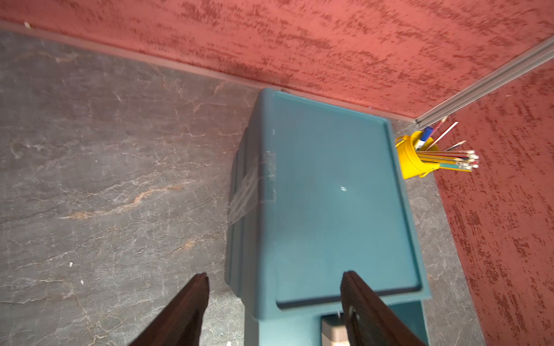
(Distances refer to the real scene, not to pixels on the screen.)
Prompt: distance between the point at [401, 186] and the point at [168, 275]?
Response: 36.4 cm

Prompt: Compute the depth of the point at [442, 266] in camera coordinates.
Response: 52.1 cm

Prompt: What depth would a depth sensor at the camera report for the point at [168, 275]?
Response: 31.5 cm

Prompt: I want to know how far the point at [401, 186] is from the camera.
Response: 23.4 cm

